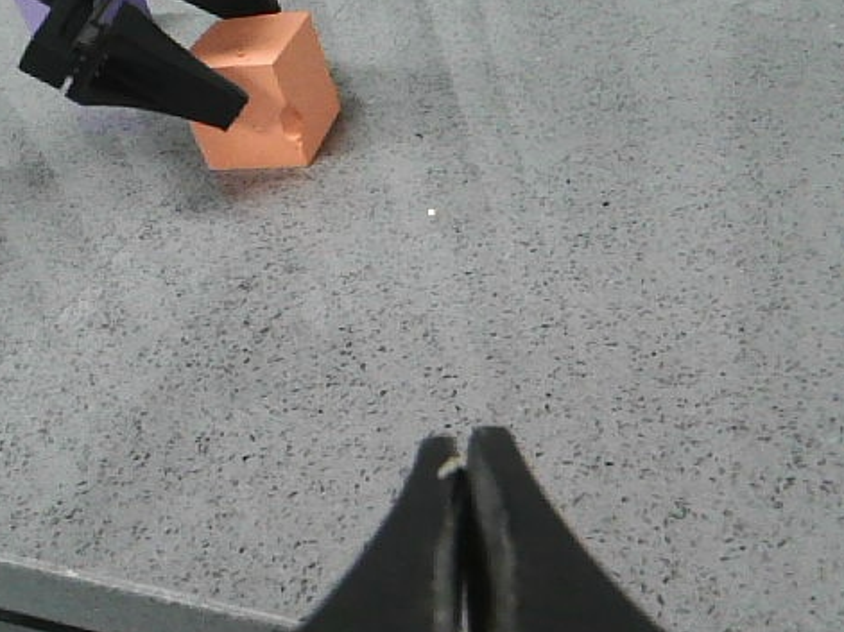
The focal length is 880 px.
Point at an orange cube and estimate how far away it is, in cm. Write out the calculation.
Pixel: (271, 54)
Edge pixels: (258, 16), (269, 166)
Apparent span = √((269 − 258)² + (166 − 16)²) = 150 px
True span ≈ 8.1 cm
Depth = focal length × true span / apparent span = 880 × 8.1 / 150 = 47.5 cm
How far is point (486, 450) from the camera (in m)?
0.106
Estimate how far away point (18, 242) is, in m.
0.467
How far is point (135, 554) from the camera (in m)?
0.298
